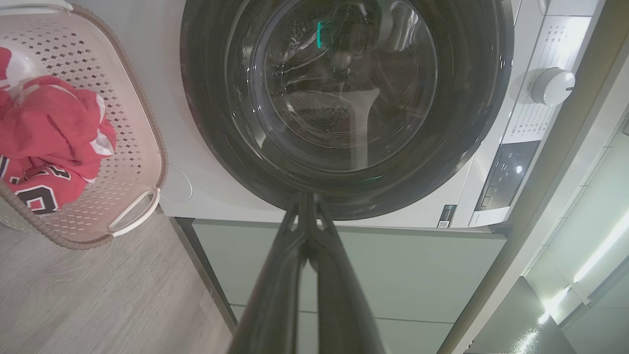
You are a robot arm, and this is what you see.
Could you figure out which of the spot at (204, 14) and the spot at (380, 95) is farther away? the spot at (380, 95)
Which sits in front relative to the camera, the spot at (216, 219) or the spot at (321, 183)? the spot at (321, 183)
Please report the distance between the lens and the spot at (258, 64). ~417 mm
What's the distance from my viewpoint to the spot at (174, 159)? ~523 mm
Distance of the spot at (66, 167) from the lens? ~334 mm
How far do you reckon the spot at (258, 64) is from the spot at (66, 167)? ~334 mm
